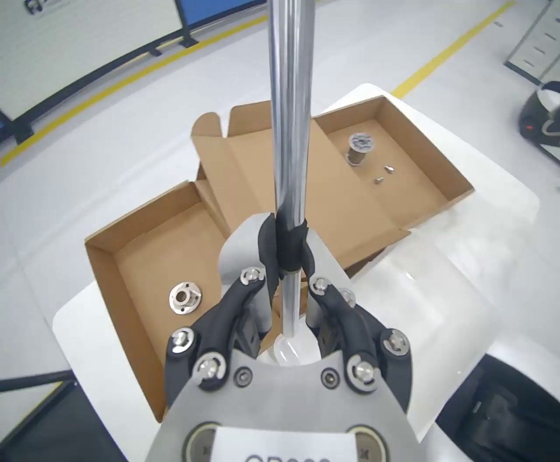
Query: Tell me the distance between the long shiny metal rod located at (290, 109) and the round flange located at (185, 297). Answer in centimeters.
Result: 38.4
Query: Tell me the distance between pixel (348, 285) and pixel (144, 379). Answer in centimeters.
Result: 35.1
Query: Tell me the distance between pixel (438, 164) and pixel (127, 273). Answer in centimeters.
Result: 69.2
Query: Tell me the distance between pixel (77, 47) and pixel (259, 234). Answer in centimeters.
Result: 203.6
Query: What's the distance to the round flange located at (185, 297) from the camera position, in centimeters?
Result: 38.2
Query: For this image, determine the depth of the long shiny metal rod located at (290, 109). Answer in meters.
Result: 0.086
